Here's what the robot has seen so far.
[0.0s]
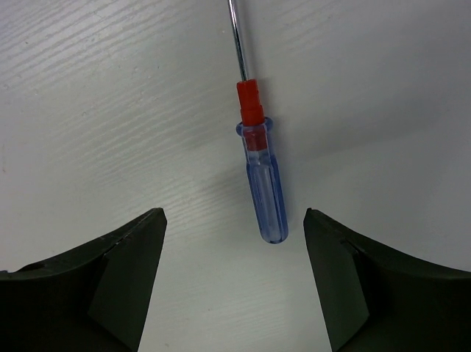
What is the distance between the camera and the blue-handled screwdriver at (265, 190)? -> 17.0 cm
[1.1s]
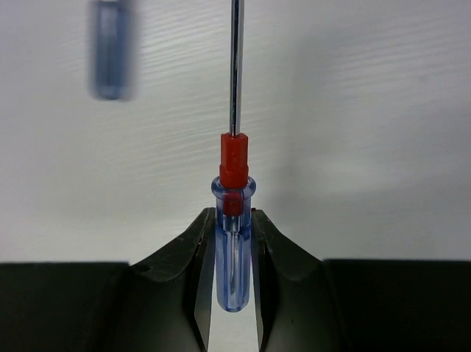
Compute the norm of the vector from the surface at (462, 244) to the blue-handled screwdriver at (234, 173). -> 15.8 cm
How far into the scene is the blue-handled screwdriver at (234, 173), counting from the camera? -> 12.4 cm
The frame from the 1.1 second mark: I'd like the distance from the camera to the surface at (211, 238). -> 10.5 cm
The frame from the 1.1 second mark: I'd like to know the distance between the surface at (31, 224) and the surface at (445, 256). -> 34.4 cm
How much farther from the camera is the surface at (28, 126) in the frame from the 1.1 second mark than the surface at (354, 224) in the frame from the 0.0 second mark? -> 5.3 cm
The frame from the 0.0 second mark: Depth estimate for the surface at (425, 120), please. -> 16.0 cm
